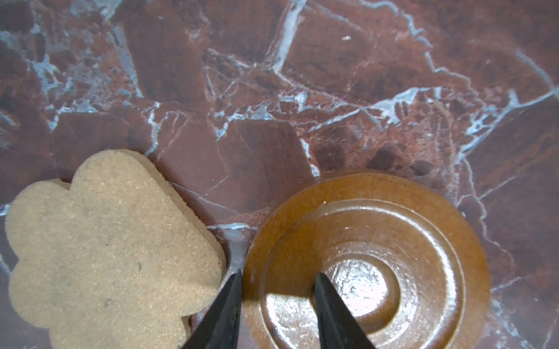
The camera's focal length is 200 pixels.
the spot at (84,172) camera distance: 97mm
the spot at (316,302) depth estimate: 92mm
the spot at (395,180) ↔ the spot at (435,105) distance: 36mm
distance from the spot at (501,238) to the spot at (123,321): 195mm
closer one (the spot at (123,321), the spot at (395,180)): The spot at (395,180)
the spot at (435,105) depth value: 84mm
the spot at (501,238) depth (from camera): 90mm
